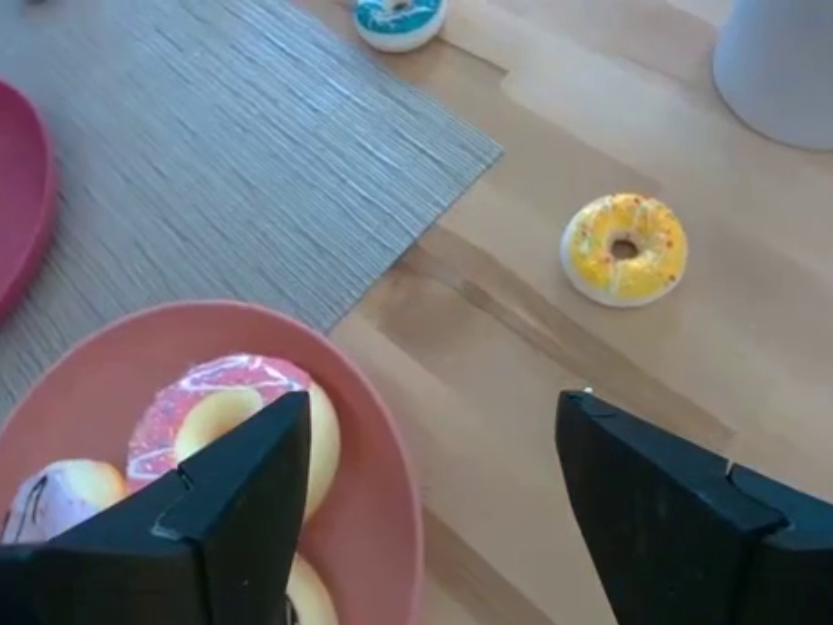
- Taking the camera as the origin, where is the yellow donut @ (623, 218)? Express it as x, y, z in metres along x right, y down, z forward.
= (0.096, -0.045, 0.243)
